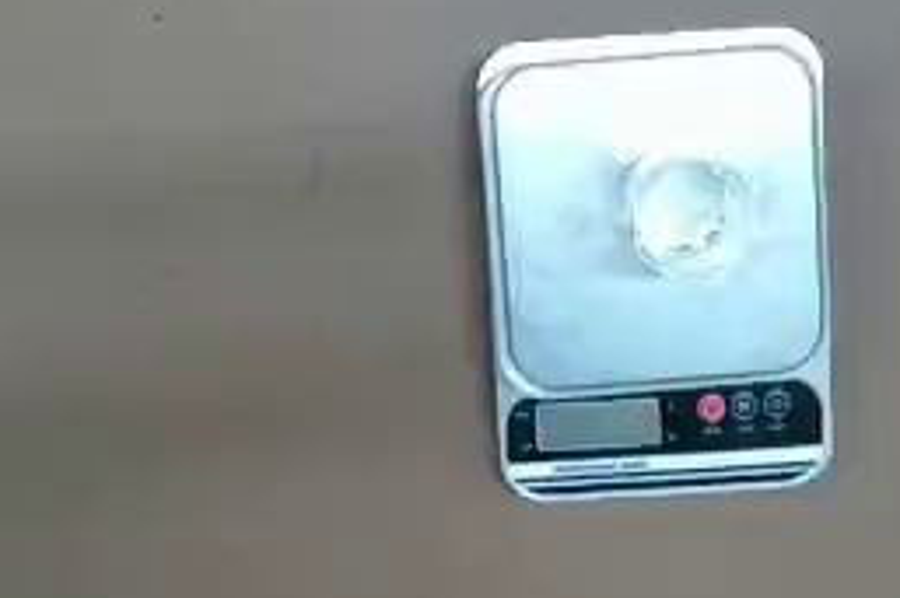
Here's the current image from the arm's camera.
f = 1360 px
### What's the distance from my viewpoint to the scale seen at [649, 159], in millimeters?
568 mm

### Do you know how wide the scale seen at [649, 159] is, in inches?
5.7 in

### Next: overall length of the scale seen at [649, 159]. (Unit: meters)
0.201 m

